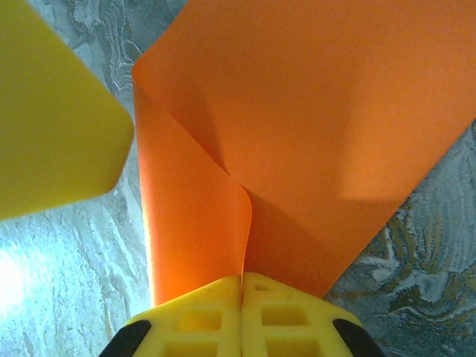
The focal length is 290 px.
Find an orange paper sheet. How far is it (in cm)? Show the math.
Location: (317, 108)
Edges: (139, 151), (444, 151)
Size in pixels = 444 - 139 = 305 px
Actual size ≈ 10.0 cm
Depth = focal length × actual size / size in pixels = 290 × 10.0 / 305 = 9.5 cm
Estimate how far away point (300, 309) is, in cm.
7.0
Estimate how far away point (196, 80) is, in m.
0.104
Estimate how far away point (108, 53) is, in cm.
12.4
